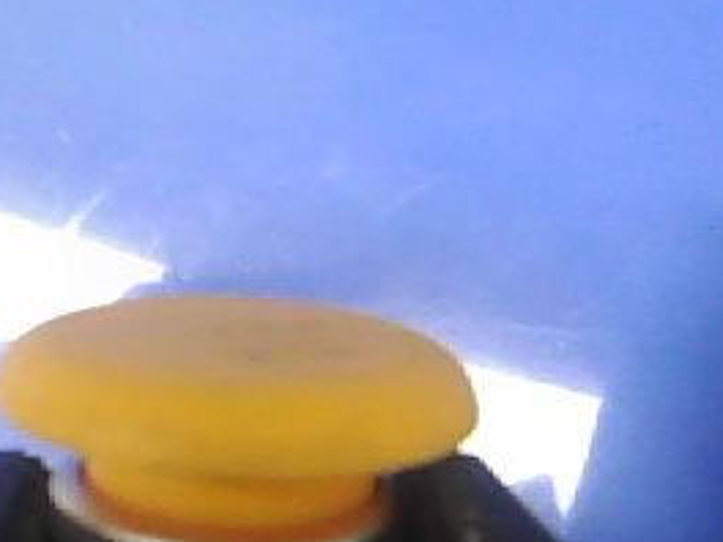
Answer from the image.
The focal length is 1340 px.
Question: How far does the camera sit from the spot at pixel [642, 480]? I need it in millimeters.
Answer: around 212 millimeters

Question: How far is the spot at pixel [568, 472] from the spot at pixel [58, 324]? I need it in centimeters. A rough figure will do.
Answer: around 10 centimeters

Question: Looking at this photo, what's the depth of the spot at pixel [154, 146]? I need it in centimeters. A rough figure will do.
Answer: around 21 centimeters

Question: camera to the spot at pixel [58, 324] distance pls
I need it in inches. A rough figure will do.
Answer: around 5 inches

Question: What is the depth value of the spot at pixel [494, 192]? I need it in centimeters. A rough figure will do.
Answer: around 21 centimeters

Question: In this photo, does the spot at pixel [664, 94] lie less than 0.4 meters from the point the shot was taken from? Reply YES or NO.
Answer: YES

